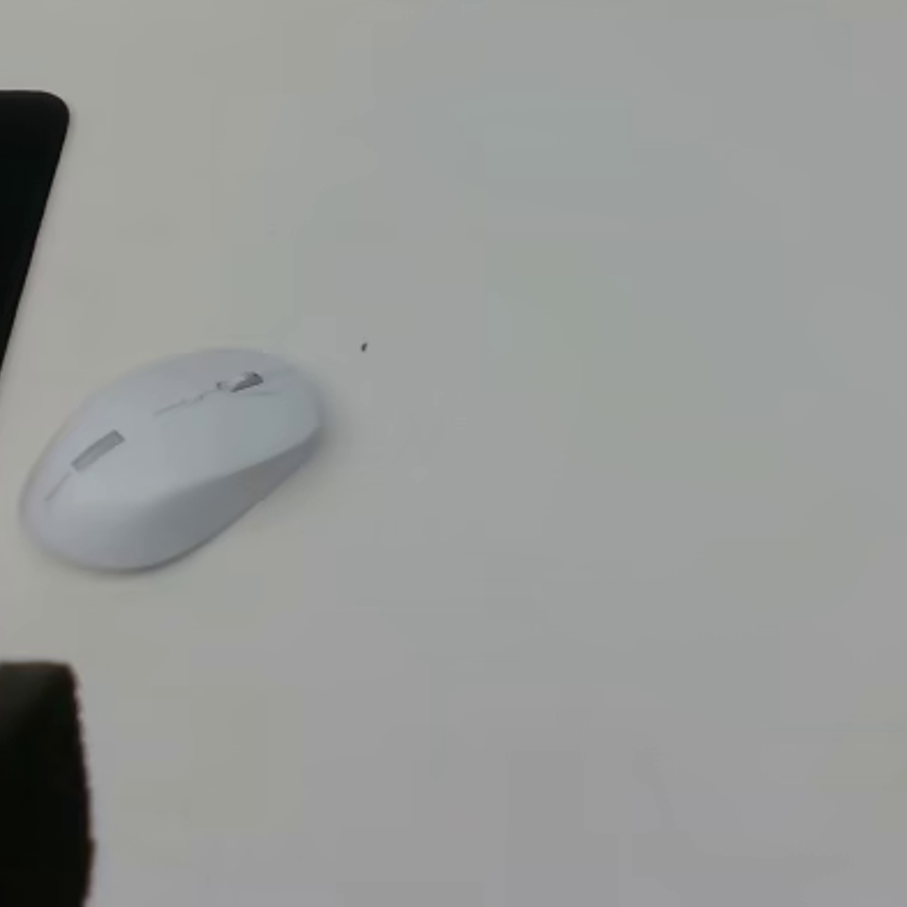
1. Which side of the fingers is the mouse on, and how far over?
9.4 cm left to line up with the mouse.
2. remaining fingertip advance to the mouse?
Still 30.7 cm.
